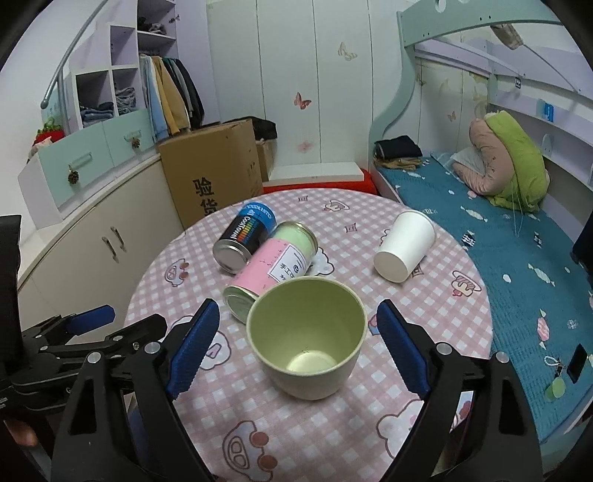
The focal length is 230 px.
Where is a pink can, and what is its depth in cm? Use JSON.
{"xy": [281, 260], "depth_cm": 25.6}
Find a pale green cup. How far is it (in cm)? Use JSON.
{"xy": [307, 325], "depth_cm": 19.7}
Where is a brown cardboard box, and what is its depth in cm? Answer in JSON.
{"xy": [266, 148], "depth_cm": 144.2}
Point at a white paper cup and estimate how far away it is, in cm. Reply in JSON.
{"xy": [408, 241], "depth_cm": 27.2}
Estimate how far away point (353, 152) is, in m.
1.644
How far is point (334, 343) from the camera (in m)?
0.198
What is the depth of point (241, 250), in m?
0.300
